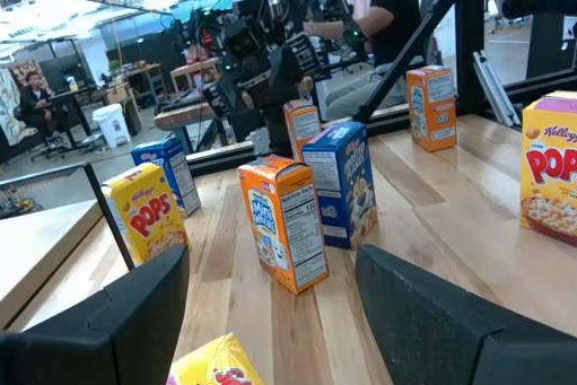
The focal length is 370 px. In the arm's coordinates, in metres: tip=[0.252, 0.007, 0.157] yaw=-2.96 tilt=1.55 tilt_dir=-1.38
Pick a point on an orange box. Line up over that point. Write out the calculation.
Orange box: pixel (278, 178)
Going straight down, the gripper lands: below the picture
Error right in the picture ~ 0.006 m
Error up in the picture ~ 0.205 m
Picture right, in the arm's axes = (cos(yaw), sin(yaw)) = (cos(-2.96), sin(-2.96)) = (-0.984, -0.181)
Picture up, in the arm's axes = (-sin(yaw), cos(yaw)) = (0.181, -0.984)
Move = error right * picture right + error up * picture up = 0.006 * (-0.984, -0.181) + 0.205 * (0.181, -0.984) = (0.031, -0.203) m
Goal = tip + move = (0.252, 0.007) + (0.031, -0.203) = (0.283, -0.196) m
Distance to move = sqrt(0.031**2 + (-0.203)**2) = 0.205 m
Lined up before the move (within 0.02 m)? 0.205 >= 0.02, so no
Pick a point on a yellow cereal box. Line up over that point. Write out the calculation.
Yellow cereal box: pixel (561, 189)
Going straight down, the gripper lands: below the picture
Error right in the picture ~ 0.241 m
Error up in the picture ~ 0.202 m
Picture right, in the arm's axes = (cos(yaw), sin(yaw)) = (cos(-2.96), sin(-2.96)) = (-0.984, -0.181)
Picture up, in the arm's axes = (-sin(yaw), cos(yaw)) = (0.181, -0.984)
Move = error right * picture right + error up * picture up = 0.241 * (-0.984, -0.181) + 0.202 * (0.181, -0.984) = (-0.201, -0.242) m
Goal = tip + move = (0.252, 0.007) + (-0.201, -0.242) = (0.051, -0.235) m
Distance to move = sqrt((-0.201)**2 + (-0.242)**2) = 0.315 m
Lined up before the move (within 0.02 m)? 0.315 >= 0.02, so no
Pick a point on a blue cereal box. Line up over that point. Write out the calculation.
Blue cereal box: pixel (335, 154)
Going straight down, the gripper lands: below the picture
Error right in the picture ~ 0.067 m
Error up in the picture ~ 0.254 m
Picture right, in the arm's axes = (cos(yaw), sin(yaw)) = (cos(-2.96), sin(-2.96)) = (-0.984, -0.181)
Picture up, in the arm's axes = (-sin(yaw), cos(yaw)) = (0.181, -0.984)
Move = error right * picture right + error up * picture up = 0.067 * (-0.984, -0.181) + 0.254 * (0.181, -0.984) = (-0.020, -0.262) m
Goal = tip + move = (0.252, 0.007) + (-0.020, -0.262) = (0.232, -0.255) m
Distance to move = sqrt((-0.020)**2 + (-0.262)**2) = 0.263 m
Lined up before the move (within 0.02 m)? 0.263 >= 0.02, so no
